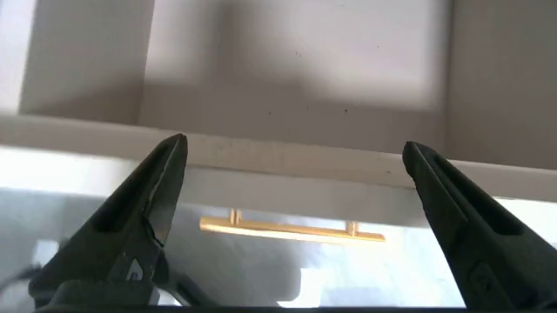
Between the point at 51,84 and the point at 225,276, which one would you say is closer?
the point at 51,84

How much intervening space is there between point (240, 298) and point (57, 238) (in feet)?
1.47

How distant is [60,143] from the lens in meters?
0.14

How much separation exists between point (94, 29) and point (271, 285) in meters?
0.63

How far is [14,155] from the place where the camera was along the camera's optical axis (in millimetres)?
136

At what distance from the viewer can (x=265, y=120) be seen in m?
0.32

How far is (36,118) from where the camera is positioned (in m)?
0.16

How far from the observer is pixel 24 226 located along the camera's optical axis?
0.66 meters

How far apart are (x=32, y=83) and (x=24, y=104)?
1.4 centimetres

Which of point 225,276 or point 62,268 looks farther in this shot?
point 225,276

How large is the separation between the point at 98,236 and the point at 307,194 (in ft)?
0.25

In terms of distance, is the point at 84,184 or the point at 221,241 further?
the point at 221,241

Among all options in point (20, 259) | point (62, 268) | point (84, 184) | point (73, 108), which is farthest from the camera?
point (20, 259)

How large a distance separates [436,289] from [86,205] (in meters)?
0.85

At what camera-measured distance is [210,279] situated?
0.67 m

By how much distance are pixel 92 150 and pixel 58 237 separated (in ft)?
2.29

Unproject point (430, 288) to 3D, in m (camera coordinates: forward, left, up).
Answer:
(0.679, -0.367, -0.313)

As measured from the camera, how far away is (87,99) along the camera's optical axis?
202mm

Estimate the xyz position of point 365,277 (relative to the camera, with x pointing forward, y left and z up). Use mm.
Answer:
(674, -209, -286)

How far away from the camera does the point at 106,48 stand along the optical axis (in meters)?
0.22

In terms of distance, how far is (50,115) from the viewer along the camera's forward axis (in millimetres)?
168

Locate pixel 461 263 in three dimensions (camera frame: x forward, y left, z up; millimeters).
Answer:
(89, -58, -33)

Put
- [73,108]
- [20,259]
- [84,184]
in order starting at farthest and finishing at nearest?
[20,259], [73,108], [84,184]
